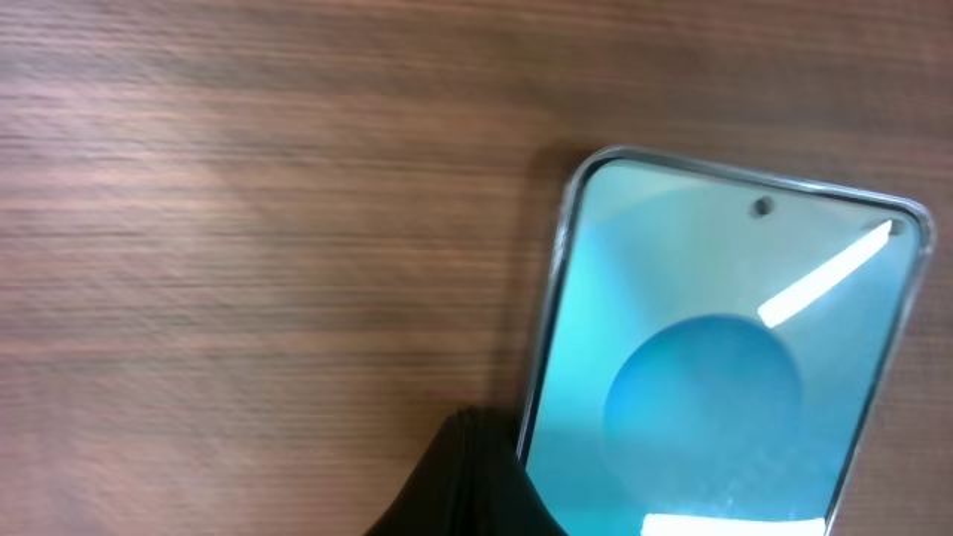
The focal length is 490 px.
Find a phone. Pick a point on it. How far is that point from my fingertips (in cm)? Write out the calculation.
Where the fingertips would meet: at (472, 441), depth ≈ 9.5 cm
Phone: at (736, 274), depth ≈ 9.1 cm
Forward = object depth - fingertip depth = 9.1 - 9.5 = -0.4 cm
Right of the fingertips ≈ 5.0 cm
Down from the fingertips ≈ -3.3 cm
Total distance = sqrt(forward^2 + right^2 + down^2) = sqrt((-0.4)^2 + 5.0^2 + (-3.3)^2) = 6.0 cm
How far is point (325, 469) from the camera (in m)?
0.097
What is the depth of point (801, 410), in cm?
9.8
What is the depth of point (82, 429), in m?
0.090
